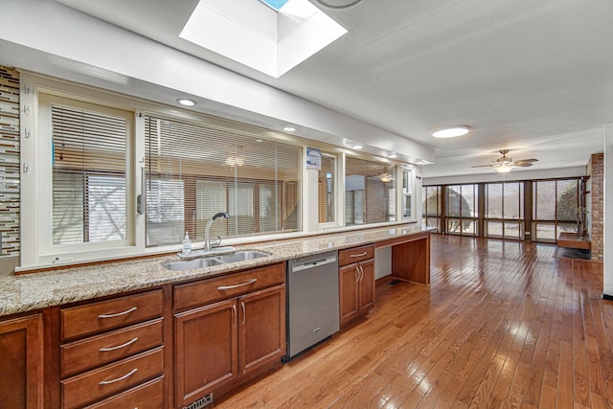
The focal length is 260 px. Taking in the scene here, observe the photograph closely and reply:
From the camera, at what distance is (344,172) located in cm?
379

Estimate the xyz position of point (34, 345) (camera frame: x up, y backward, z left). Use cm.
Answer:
(-63, -115, 122)

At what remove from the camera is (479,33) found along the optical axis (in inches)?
63.0

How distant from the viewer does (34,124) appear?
1.62 meters

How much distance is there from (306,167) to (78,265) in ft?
7.72

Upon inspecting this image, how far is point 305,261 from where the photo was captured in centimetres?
224

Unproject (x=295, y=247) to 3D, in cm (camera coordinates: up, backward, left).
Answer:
(-43, -254, 11)

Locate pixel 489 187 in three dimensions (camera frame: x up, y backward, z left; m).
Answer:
(0.63, -9.31, -6.66)

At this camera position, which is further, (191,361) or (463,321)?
(463,321)

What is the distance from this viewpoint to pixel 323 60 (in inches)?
75.8

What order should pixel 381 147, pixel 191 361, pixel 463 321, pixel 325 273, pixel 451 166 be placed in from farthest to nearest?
pixel 451 166 → pixel 381 147 → pixel 463 321 → pixel 325 273 → pixel 191 361

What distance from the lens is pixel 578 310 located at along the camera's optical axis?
10.3ft

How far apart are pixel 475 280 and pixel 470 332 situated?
7.08ft

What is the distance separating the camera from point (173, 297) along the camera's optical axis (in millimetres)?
1542

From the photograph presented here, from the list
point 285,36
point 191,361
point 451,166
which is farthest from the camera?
point 451,166

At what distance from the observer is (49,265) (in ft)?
5.45

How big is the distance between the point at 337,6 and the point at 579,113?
3.48 m

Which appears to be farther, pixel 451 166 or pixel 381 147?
pixel 451 166

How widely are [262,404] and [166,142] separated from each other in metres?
2.15

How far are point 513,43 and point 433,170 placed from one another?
292 inches

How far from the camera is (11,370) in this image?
3.66 feet

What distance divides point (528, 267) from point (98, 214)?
277 inches

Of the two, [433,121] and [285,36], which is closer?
[285,36]
